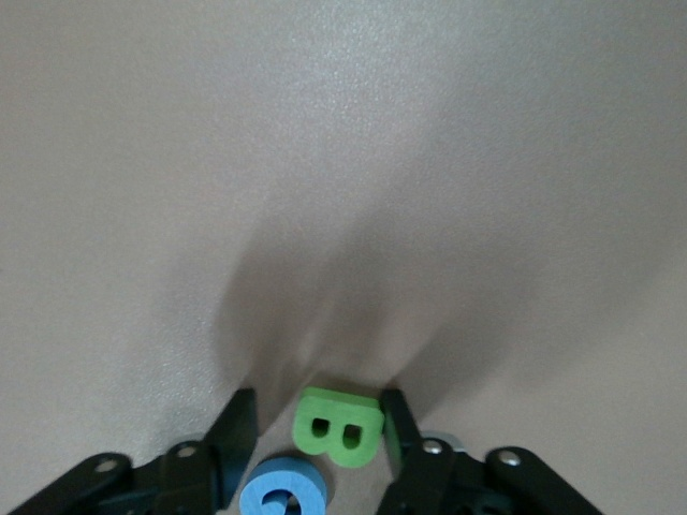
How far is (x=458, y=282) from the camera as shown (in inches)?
5.75

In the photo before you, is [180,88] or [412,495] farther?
[180,88]

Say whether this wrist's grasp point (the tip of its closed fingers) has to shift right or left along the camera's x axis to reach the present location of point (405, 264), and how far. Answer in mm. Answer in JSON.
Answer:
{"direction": "right", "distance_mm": 31}

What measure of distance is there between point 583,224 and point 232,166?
0.122 meters

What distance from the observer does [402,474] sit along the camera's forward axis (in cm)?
9.8

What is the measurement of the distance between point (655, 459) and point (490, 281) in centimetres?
9.5

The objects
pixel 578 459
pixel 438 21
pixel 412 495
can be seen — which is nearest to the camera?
pixel 412 495

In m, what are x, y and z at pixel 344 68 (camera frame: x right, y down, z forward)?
(-0.001, -0.063, 0.136)

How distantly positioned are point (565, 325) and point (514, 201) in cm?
4.9

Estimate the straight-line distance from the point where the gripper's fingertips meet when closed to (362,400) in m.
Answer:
0.024

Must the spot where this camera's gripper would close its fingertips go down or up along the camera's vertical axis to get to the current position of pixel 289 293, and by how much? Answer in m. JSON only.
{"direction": "up", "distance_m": 0.048}

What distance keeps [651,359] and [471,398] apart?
6.6cm

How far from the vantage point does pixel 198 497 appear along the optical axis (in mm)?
89

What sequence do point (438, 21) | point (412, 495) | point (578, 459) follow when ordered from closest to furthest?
point (412, 495) → point (438, 21) → point (578, 459)

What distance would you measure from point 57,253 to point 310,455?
119 millimetres

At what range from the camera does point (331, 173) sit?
14.1 cm

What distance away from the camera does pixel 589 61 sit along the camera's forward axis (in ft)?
0.438

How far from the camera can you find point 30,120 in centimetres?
14.0

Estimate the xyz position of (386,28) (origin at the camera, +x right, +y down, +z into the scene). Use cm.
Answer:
(1.3, -7.5, 13.3)

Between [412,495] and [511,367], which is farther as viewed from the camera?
[511,367]

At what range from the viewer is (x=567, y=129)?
13.7cm

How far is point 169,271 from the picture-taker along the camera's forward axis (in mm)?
148

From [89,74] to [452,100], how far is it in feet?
0.397

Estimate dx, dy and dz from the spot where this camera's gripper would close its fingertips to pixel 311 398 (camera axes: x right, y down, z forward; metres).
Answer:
(-0.001, -0.011, -0.019)

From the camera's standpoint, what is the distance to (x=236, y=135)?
0.458 feet

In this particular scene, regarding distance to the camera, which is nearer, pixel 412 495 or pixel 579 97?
pixel 412 495

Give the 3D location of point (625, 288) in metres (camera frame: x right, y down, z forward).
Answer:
(0.098, 0.010, 0.145)
